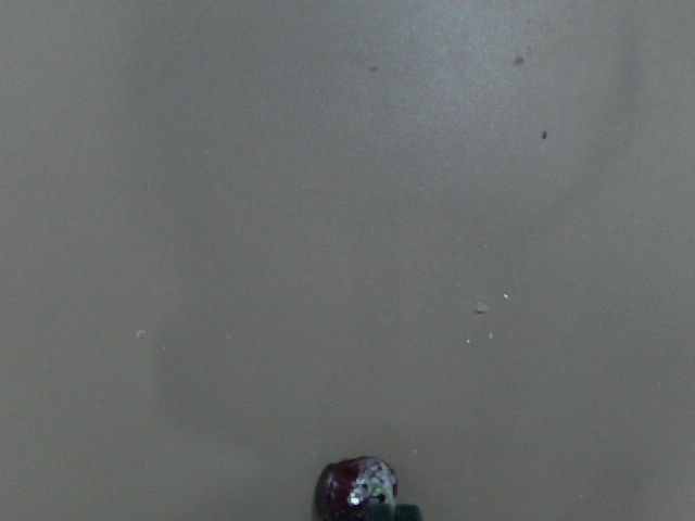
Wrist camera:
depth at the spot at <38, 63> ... 7.8 inches
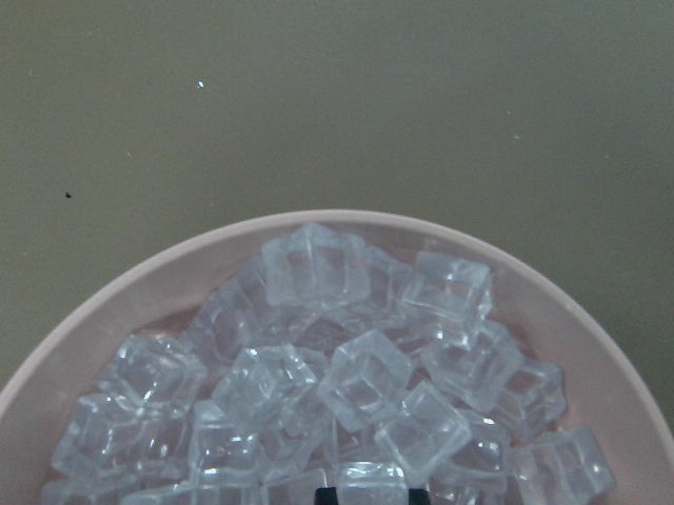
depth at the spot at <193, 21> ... 9.5 inches
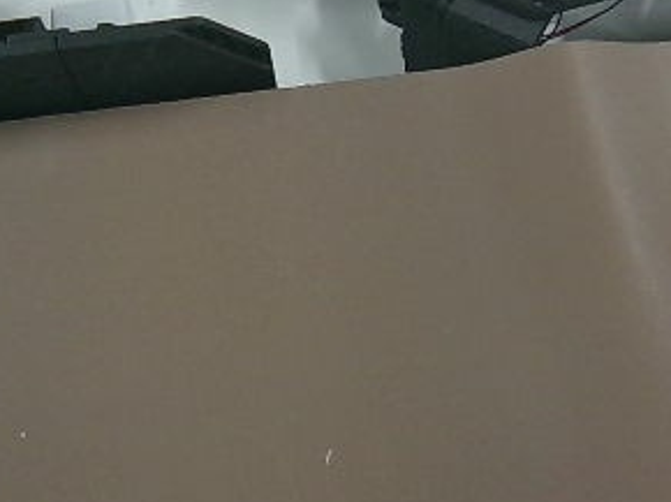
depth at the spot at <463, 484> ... 19.3 inches
